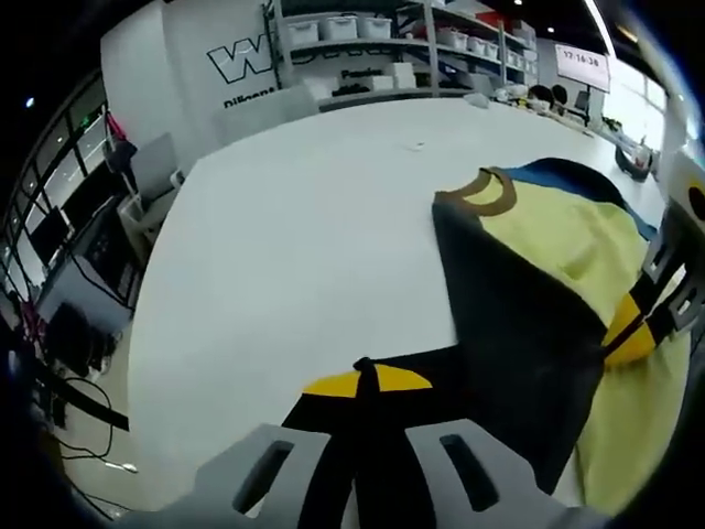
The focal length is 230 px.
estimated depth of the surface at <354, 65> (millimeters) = 1917
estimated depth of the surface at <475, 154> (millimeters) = 328
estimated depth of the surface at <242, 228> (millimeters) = 253
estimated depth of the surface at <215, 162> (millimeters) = 542
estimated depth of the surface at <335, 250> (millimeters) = 205
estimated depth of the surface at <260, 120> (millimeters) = 751
